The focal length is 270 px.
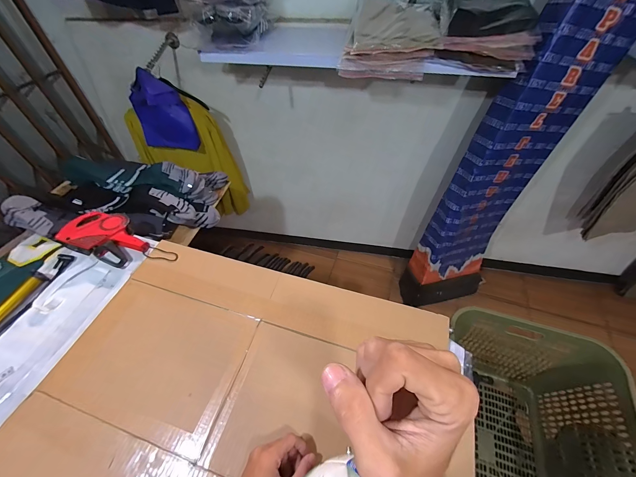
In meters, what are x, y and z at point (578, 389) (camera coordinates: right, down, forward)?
(0.737, 0.427, 0.770)

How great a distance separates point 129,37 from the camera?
1.39 metres

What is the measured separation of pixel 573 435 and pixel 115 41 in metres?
2.46

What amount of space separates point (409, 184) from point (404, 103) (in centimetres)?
45.0

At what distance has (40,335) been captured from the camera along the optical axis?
0.60m

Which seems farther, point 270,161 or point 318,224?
point 318,224

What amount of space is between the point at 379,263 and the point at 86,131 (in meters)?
2.08

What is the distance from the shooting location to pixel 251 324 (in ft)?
1.94

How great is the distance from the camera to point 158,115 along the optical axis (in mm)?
1240

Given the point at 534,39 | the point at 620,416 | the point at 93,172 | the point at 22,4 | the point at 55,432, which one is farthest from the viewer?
the point at 22,4

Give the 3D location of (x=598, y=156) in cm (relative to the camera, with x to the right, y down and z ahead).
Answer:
(132.0, -38.4, 128.0)

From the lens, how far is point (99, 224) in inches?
28.76

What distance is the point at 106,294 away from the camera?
0.66 meters

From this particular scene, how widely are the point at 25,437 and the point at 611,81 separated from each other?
6.745 ft

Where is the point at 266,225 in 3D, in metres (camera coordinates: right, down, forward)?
(-0.381, -0.095, 2.004)

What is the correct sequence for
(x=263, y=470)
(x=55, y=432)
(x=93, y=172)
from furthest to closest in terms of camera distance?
(x=93, y=172), (x=55, y=432), (x=263, y=470)

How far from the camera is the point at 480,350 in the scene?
0.89 m

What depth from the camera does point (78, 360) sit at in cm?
55.1

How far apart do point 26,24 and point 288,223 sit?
1.75 metres

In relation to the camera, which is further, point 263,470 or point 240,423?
point 240,423

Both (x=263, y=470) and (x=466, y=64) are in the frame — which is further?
(x=466, y=64)

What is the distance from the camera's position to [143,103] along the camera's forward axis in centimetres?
119.8

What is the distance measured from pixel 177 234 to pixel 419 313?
803 millimetres
